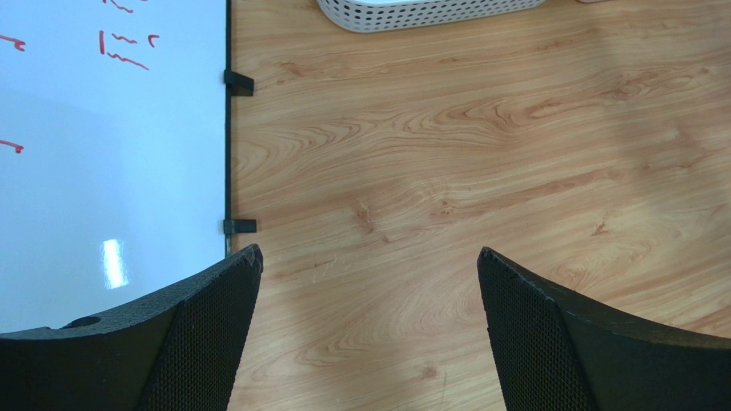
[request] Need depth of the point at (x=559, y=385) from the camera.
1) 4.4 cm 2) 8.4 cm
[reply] 2
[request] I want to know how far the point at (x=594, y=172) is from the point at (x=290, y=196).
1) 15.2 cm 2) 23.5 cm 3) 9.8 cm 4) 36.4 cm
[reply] 4
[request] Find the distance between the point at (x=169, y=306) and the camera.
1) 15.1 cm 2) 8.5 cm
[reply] 2
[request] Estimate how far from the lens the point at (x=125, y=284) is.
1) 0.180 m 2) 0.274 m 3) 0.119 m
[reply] 2
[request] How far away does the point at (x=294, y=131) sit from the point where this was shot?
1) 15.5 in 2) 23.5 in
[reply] 1
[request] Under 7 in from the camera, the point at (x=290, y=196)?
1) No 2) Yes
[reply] 1
